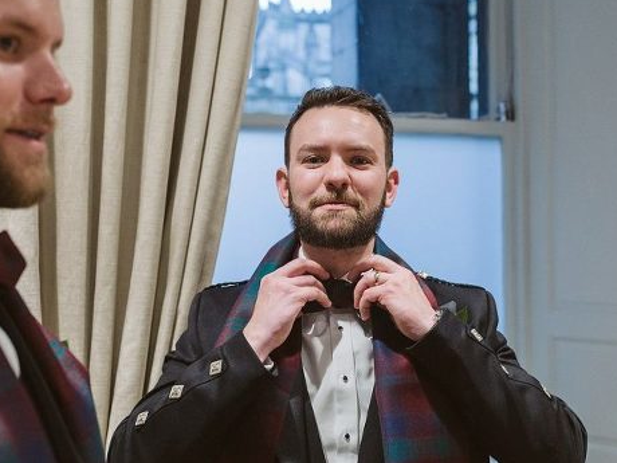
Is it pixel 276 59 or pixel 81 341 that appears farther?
pixel 276 59

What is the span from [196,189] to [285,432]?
22.6 inches

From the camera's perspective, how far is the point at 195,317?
1.52 meters

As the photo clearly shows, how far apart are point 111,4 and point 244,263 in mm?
1004

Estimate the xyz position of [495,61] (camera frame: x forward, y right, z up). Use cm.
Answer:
(288, 63, 58)

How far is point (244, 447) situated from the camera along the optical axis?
1.34 m

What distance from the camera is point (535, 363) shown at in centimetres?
279

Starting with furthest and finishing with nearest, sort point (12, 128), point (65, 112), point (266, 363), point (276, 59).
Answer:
point (276, 59), point (65, 112), point (266, 363), point (12, 128)

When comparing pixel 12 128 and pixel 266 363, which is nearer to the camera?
pixel 12 128

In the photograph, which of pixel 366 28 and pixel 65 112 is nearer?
pixel 65 112

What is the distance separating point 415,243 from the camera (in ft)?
9.04

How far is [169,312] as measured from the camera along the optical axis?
1.67 metres

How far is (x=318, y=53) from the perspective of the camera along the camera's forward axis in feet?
8.87

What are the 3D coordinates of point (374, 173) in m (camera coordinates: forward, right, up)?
(1.39, 0.11, 0.09)

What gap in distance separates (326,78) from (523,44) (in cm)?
69

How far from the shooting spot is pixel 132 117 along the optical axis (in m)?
1.69

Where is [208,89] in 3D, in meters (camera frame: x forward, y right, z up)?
(1.71, -0.20, 0.28)

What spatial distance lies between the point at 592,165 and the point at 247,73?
4.49ft

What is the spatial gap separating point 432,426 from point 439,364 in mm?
104

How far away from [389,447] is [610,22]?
1.83 metres

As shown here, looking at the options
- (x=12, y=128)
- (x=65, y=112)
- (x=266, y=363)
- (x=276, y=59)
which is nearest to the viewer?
(x=12, y=128)

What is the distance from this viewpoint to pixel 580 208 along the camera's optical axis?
269 centimetres

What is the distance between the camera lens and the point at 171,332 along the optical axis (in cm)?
168
